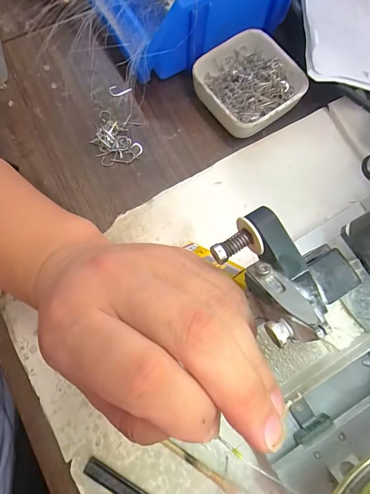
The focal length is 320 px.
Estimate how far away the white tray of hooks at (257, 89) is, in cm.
29.4
